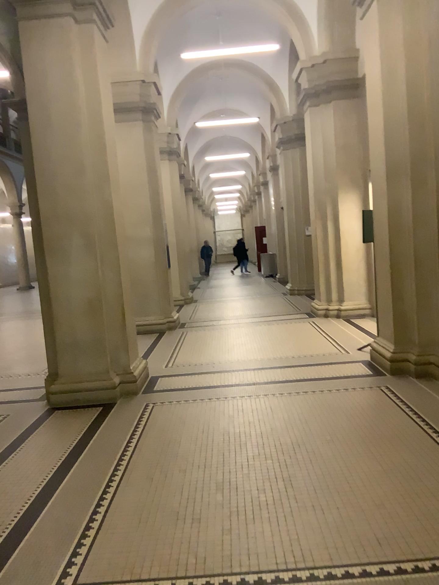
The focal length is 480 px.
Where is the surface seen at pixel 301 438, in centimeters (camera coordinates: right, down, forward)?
(64, 117, 369)

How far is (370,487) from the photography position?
9.62 feet

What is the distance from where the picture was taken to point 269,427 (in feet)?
13.0

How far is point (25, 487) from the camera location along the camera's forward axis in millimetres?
3279

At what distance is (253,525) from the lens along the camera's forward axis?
262cm

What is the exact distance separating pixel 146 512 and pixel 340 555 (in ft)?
3.72

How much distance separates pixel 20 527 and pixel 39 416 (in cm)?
198

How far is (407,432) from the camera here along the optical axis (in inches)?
144

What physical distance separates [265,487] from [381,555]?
34.0 inches

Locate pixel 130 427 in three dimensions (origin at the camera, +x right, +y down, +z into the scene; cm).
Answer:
(-77, 124, 423)

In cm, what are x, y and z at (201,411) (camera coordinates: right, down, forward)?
(-16, 116, 449)

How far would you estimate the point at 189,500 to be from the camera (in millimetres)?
2928

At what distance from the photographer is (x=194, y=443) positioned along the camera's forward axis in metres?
3.79

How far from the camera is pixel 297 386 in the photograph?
4957 mm

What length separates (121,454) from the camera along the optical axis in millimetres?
3676
